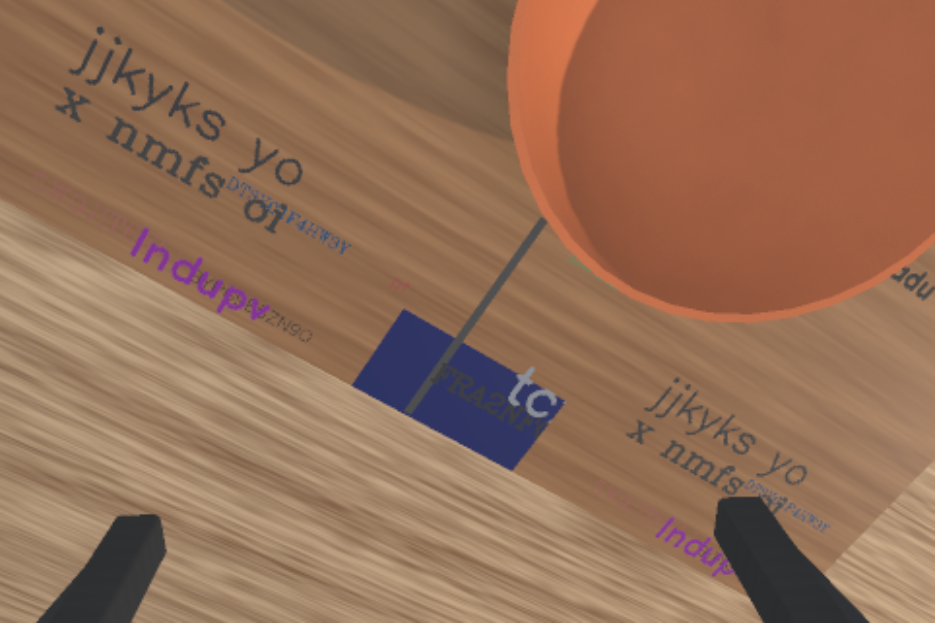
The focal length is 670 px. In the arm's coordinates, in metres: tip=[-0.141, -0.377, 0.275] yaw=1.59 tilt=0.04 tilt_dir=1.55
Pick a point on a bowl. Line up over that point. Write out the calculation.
Bowl: at (732, 86)
Spot straight below the gripper: (415, 212)
Error right in the image ≈ 0.120 m
Error up in the image ≈ 0.045 m
Image right, in the arm's axes = (cos(yaw), sin(yaw)) = (cos(1.59), sin(1.59)) = (-0.019, 1.000)
Image up, in the arm's axes = (-sin(yaw), cos(yaw)) = (-1.000, -0.019)
Move = error right × image right + error up × image up = 0.120 × (-0.019, 1.000) + 0.045 × (-1.000, -0.019) = (-0.047, 0.119) m
Target = tip + move = (-0.141, -0.377) + (-0.047, 0.119) = (-0.188, -0.258) m
Distance to move = √((-0.047)² + 0.119²) = 0.128 m
Already lined up (within 0.02 m)? 0.128 ≥ 0.02, so no
